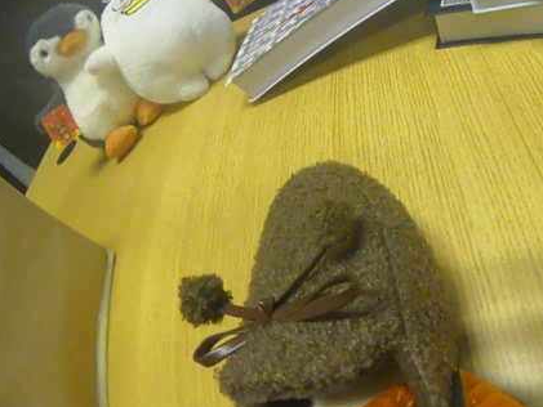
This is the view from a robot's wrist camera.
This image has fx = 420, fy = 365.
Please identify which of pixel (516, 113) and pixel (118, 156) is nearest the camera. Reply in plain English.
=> Measured from the camera, the closer of pixel (516, 113) and pixel (118, 156) is pixel (516, 113).
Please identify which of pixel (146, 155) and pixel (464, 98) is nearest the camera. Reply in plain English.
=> Measured from the camera, the closer of pixel (146, 155) and pixel (464, 98) is pixel (464, 98).
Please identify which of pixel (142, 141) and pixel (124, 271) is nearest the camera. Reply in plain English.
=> Measured from the camera, the closer of pixel (142, 141) and pixel (124, 271) is pixel (124, 271).
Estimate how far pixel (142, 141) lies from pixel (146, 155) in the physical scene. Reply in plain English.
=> From pixel (146, 155) to pixel (142, 141) it is 1.7 in.
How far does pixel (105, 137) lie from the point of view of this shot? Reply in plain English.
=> The estimated depth of pixel (105, 137) from the camera is 20.8 in.
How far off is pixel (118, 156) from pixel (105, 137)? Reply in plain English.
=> In the real scene, pixel (105, 137) and pixel (118, 156) are separated by 1.4 in, point to point.
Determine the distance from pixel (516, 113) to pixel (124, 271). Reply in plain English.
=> In the real scene, pixel (516, 113) and pixel (124, 271) are separated by 14.8 in, point to point.
